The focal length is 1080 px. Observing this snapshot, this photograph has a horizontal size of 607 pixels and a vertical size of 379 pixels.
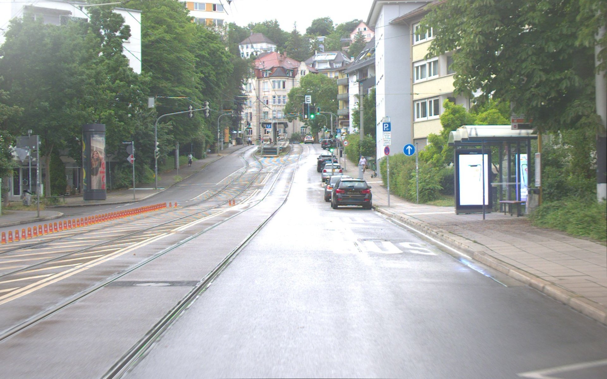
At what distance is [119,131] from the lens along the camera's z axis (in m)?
76.2

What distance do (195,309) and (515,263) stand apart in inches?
290

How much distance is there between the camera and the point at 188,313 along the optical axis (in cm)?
1192

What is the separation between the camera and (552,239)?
22.7 meters

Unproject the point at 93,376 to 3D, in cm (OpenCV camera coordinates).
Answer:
(-159, 146, 829)

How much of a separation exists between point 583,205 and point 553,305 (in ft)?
46.4

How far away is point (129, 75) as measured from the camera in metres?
77.0

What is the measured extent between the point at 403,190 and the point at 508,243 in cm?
4503

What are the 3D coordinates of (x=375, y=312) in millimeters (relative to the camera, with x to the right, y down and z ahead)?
(841, 1425, 12267)

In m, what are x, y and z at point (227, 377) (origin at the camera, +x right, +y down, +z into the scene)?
(-0.55, 1.43, 8.14)

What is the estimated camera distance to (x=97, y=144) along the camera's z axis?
225ft

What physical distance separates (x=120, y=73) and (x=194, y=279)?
207 ft

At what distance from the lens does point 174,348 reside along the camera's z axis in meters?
9.54

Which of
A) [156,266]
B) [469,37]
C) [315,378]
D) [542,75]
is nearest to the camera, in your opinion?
[315,378]

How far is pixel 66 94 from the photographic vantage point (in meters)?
58.3

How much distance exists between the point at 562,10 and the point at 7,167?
28.3m

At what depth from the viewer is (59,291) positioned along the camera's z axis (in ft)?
47.1

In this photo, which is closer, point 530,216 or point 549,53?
point 549,53

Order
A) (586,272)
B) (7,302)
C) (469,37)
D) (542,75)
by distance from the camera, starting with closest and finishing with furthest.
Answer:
(7,302) < (586,272) < (542,75) < (469,37)

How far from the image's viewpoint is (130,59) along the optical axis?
77.1 metres

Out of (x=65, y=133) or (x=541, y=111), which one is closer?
(x=541, y=111)

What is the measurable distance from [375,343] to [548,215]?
18.3 m

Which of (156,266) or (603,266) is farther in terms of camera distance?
(156,266)
